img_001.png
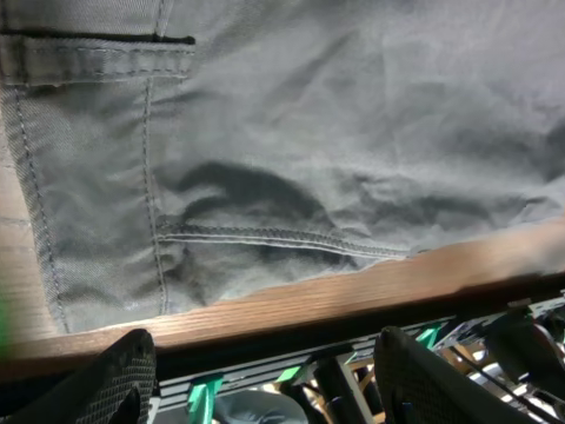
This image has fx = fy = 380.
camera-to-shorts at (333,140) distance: 16 cm
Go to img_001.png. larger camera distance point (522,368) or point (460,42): Point (522,368)
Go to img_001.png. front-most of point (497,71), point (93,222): Point (93,222)
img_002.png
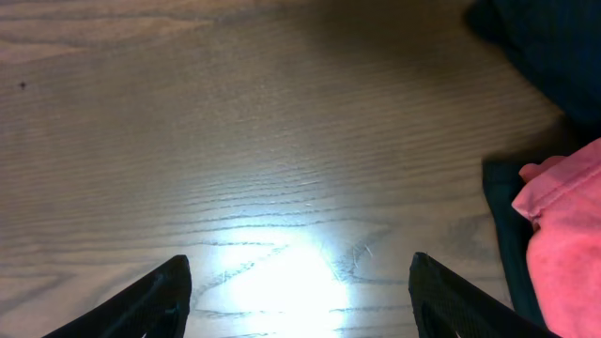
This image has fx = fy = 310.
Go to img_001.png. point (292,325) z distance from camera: 31 cm
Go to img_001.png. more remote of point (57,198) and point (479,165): Point (479,165)
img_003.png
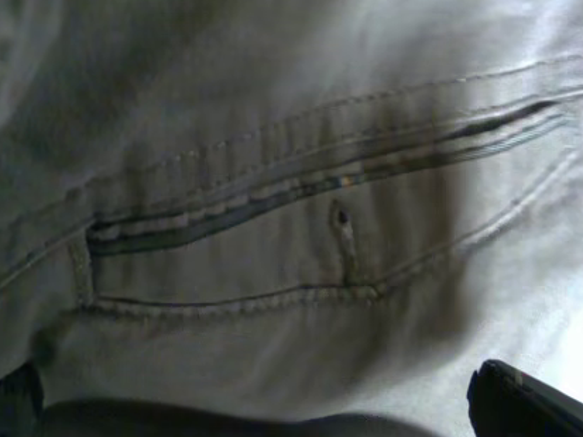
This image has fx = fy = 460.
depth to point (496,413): 9 cm
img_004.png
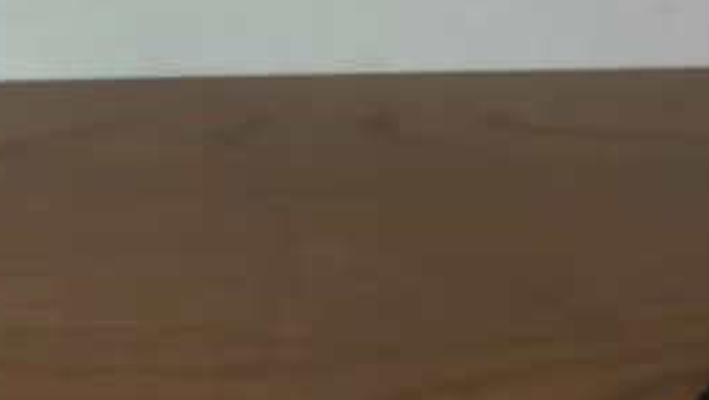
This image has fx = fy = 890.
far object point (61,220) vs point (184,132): Point (184,132)
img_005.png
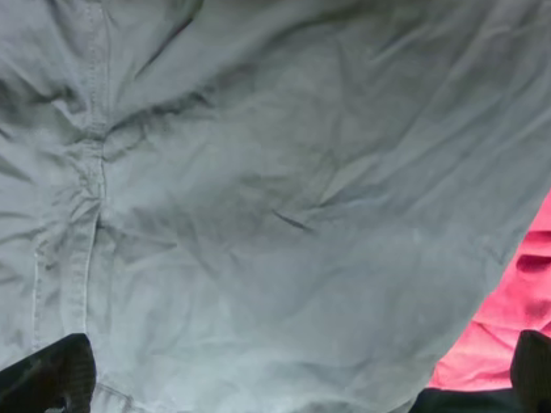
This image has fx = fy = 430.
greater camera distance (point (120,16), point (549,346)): Point (120,16)
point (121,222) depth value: 28 cm
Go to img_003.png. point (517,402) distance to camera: 8 cm
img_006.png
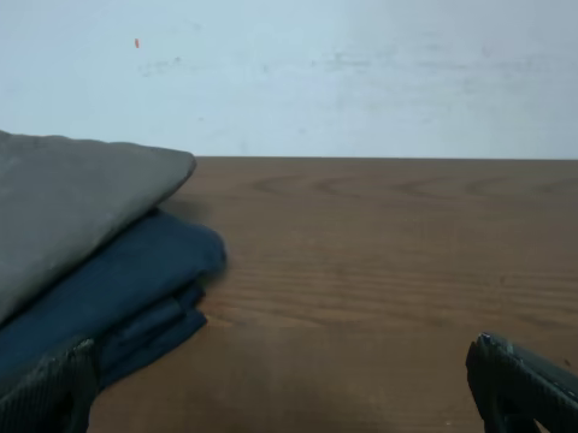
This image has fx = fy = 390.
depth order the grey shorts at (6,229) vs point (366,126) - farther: Point (366,126)
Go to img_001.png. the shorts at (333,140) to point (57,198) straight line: 10 cm
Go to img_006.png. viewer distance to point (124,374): 28 cm
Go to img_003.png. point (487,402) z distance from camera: 9 cm
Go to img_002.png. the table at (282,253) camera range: 25 cm
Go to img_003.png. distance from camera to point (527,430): 8 cm
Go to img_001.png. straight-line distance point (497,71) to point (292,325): 22 cm
